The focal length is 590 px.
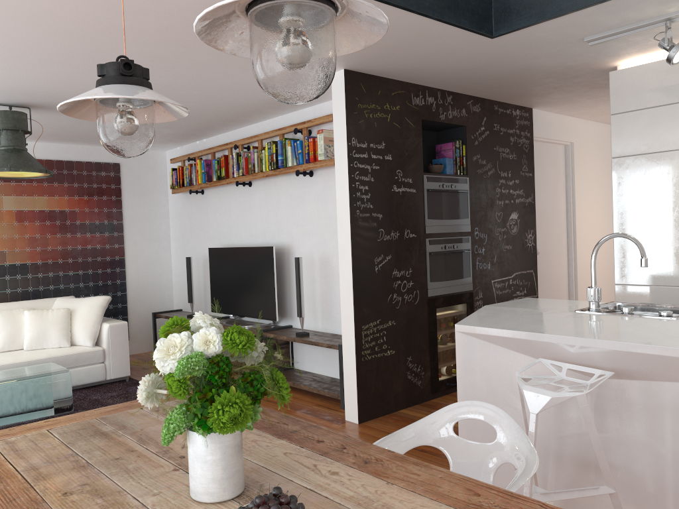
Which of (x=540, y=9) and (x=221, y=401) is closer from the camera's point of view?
(x=221, y=401)

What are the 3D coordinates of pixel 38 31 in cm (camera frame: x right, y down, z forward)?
(-161, -120, 315)

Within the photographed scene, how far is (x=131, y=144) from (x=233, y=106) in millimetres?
3552

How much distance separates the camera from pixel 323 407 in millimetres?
4614

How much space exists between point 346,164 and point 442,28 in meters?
1.15

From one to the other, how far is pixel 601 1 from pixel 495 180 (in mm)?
2351

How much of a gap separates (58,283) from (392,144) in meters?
4.32

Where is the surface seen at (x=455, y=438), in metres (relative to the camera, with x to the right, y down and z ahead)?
(0.43, 0.68, 2.17)

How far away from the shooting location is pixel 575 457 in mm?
2643

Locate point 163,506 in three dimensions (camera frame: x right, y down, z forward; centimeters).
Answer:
(-41, 59, 137)

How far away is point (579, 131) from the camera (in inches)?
250

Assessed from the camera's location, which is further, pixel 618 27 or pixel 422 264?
pixel 422 264

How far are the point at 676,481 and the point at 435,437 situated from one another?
1.00 metres

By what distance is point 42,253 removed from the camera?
649 cm

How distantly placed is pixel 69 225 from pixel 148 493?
592 centimetres

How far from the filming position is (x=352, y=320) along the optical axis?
4.18 m

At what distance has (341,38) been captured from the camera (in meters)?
1.25

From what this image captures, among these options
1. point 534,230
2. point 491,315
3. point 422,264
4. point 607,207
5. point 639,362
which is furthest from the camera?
point 607,207

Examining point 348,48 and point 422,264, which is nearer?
point 348,48

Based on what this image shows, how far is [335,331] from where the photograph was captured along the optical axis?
5.16 m

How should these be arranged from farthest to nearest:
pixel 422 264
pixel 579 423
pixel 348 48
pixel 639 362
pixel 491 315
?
pixel 422 264
pixel 491 315
pixel 579 423
pixel 639 362
pixel 348 48

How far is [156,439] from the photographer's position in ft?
6.04

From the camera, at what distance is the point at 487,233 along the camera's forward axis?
17.1ft
